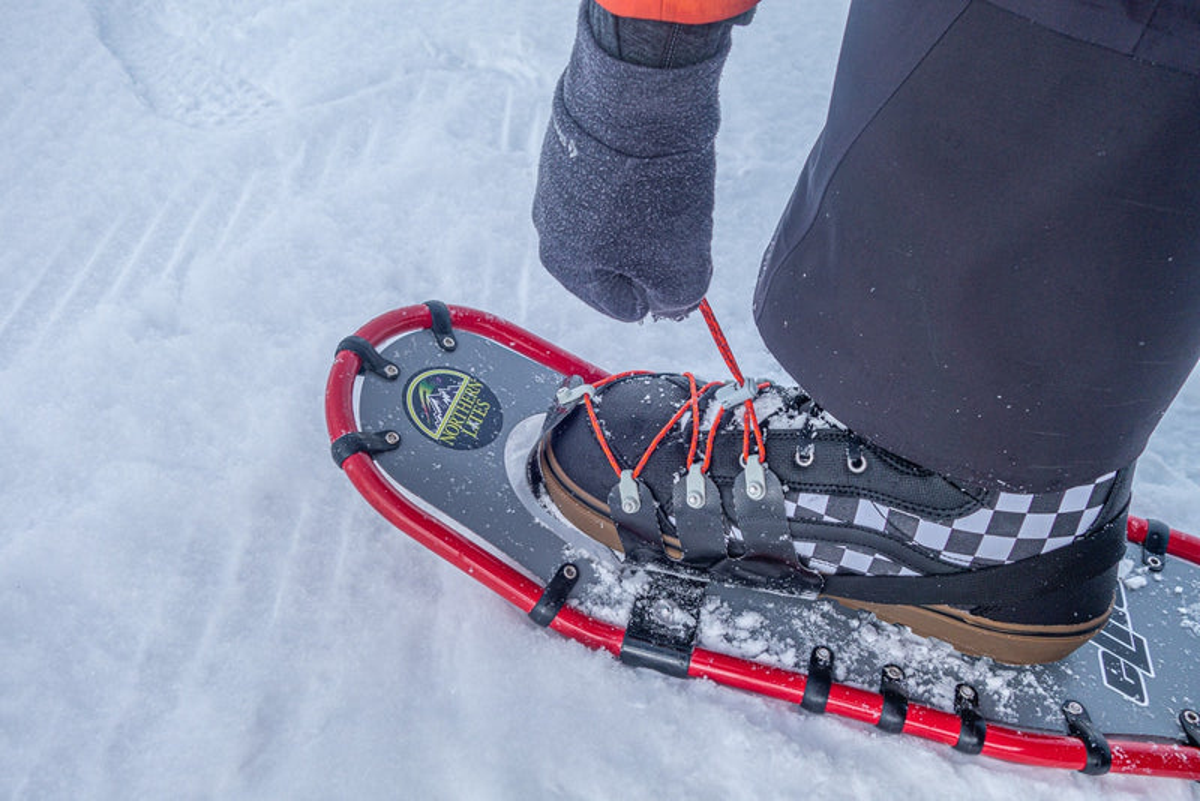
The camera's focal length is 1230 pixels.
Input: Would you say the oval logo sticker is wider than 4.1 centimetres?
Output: yes
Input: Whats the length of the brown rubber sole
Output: around 28.1 centimetres
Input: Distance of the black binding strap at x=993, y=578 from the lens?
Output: around 58.0 centimetres
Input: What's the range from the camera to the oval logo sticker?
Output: around 73.0 centimetres
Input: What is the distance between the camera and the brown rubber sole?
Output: around 62.9 centimetres
